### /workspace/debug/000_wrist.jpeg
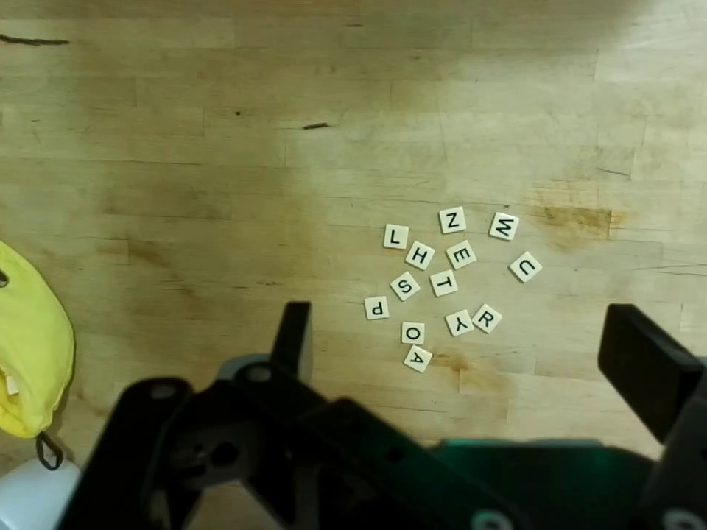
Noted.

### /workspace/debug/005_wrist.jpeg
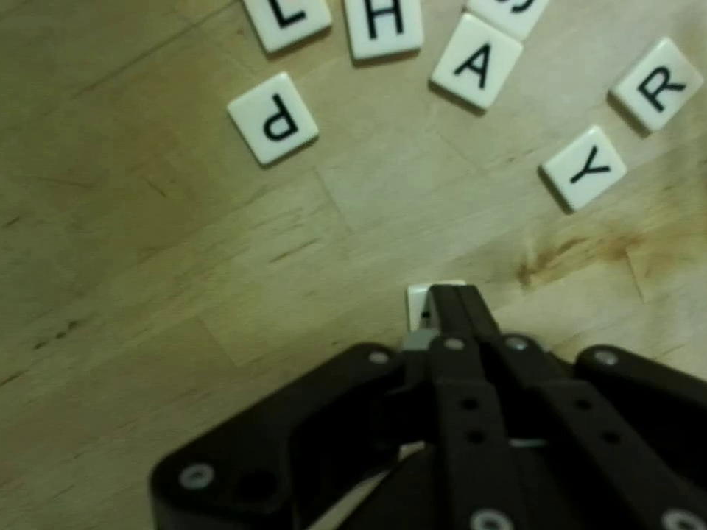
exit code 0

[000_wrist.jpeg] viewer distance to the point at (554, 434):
46 centimetres
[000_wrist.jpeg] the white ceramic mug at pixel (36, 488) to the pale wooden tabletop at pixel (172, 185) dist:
31 centimetres
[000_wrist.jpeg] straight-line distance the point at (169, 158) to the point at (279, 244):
12 centimetres
